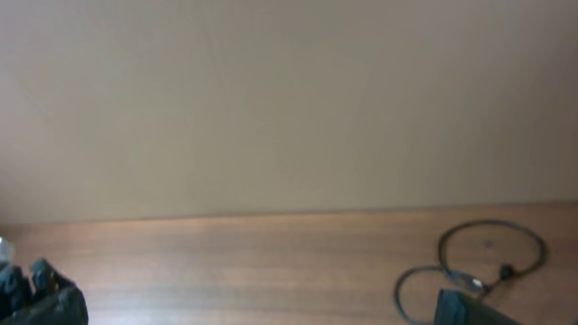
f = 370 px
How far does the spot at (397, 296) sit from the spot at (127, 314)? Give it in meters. 0.517 metres
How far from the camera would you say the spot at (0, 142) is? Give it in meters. 0.768 metres
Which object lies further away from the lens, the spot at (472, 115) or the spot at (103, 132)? the spot at (103, 132)
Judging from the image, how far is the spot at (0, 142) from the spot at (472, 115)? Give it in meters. 0.947 metres
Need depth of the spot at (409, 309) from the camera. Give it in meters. 0.608 metres
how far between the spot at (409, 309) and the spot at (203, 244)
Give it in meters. 0.437 metres
